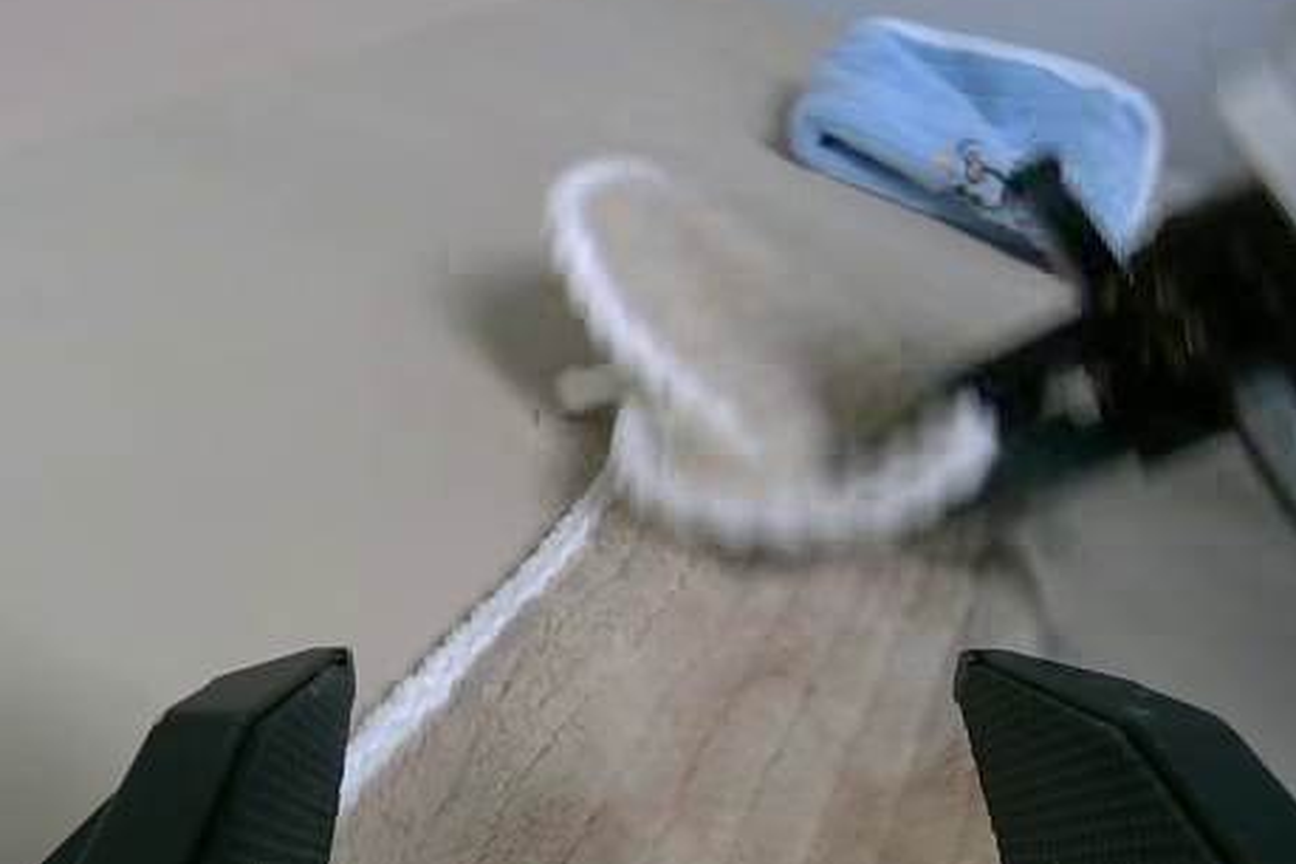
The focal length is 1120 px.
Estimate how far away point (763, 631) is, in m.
0.237
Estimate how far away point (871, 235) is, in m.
0.431
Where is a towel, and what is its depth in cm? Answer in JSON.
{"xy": [919, 117], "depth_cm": 47.0}
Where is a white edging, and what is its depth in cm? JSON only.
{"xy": [391, 724], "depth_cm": 19.3}
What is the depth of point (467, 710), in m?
0.200
